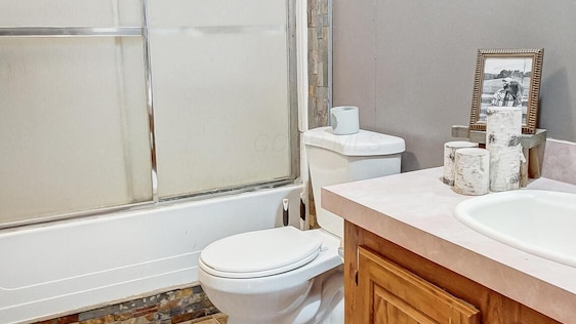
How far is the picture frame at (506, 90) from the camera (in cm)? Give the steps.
Opposite edges: (479, 50), (479, 134)
True size ≈ 23.1 cm
Apparent size = 134 - 50 = 84 px
Focal length ≈ 560 px
Distance from the camera = focal length × true size / apparent size = 560 × 23.1 / 84 = 154.0 cm
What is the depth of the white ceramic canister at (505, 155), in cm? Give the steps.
Opposite edges: (503, 107), (506, 191)
True size ≈ 20.8 cm
Apparent size = √((506 - 503)² + (191 - 107)²) = 84 px
Distance from the camera = focal length × true size / apparent size = 560 × 20.8 / 84 = 138.7 cm
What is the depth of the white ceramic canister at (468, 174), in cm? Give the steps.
Opposite edges: (470, 146), (470, 196)
True size ≈ 11.9 cm
Apparent size = 196 - 146 = 50 px
Distance from the camera = focal length × true size / apparent size = 560 × 11.9 / 50 = 133.3 cm
